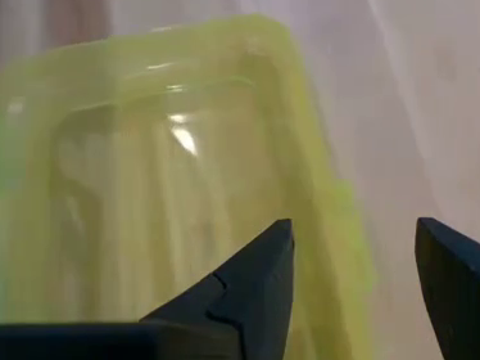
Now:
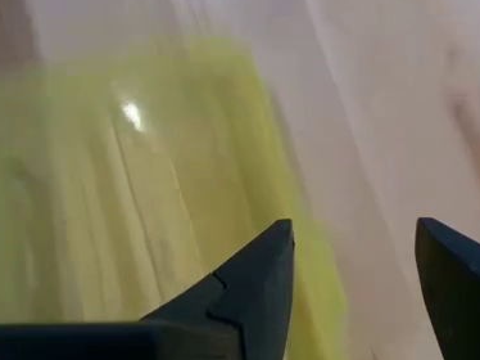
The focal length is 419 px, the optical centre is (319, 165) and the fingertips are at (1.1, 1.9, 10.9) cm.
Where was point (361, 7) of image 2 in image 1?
[424, 8]
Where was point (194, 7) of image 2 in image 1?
[256, 6]
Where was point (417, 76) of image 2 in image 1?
out of view
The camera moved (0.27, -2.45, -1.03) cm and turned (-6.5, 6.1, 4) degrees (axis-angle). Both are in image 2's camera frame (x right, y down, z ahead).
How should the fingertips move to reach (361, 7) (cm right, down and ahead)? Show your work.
In image 1: (424, 8)
Lens distortion: small
With the camera's turn undone = (424, 8) rotated by (6.5, -6.1, -4) degrees = (369, -51)
Disparity in y = -51 - 7 = -58 px
Pixels from centre = -51 - 165 = -216 px
Depth = (focal length * move down - pixels from centre * move ahead) / disparity = (419 * (-2.45) - (-216) * (-1.03)) / (-58) = (-1026.55 - 222.48) / (-58) = -1249.03 / (-58) = 21.5 cm
Right of the camera = (x - centre x) * depth / focal length = (361 - 319) * 21.5 / 419 = 2.2 cm
Down from the camera = (y - centre y) * depth / focal length = (7 - 165) * 21.5 / 419 = -8.1 cm
From the fingertips = (right, down, depth) - fingertips = (2.2, -8.1, 21.5) - (1.1, 1.9, 10.9) = (1.1, -10.0, 10.6) cm
Between the fingers? no
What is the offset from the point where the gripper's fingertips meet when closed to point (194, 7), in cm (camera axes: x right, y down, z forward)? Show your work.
In image 1: (256, 6)
Lens distortion: small
With the camera's turn undone = (256, 6) rotated by (6.5, -6.1, -4) degrees = (191, -49)
Disparity in y = -49 - 7 = -56 px
Pixels from centre = -49 - 165 = -214 px
Depth = (focal length * move down - pixels from centre * move ahead) / disparity = (419 * (-2.45) - (-214) * (-1.03)) / (-56) = (-1026.55 - 220.42) / (-56) = -1246.97 / (-56) = 22.3 cm
Right of the camera = (x - centre x) * depth / focal length = (194 - 319) * 22.3 / 419 = -6.7 cm
Down from the camera = (y - centre y) * depth / focal length = (7 - 165) * 22.3 / 419 = -8.4 cm
From the fingertips = (right, down, depth) - fingertips = (-6.7, -8.4, 22.3) - (1.1, 1.9, 10.9) = (-7.8, -10.3, 11.4) cm
Between the fingers? no
